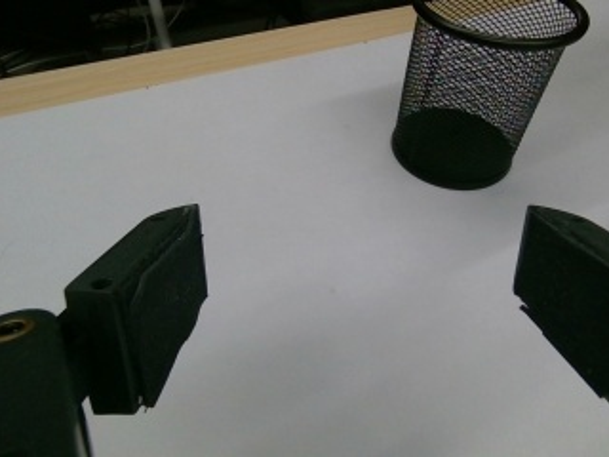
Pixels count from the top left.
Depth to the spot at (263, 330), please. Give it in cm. 19.9 cm
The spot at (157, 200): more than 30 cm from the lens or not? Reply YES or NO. NO
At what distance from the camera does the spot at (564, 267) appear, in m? 0.082 m
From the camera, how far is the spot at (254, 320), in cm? 20.3 cm
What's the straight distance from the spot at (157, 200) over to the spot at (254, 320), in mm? 103 mm
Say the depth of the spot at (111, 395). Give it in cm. 7.4 cm
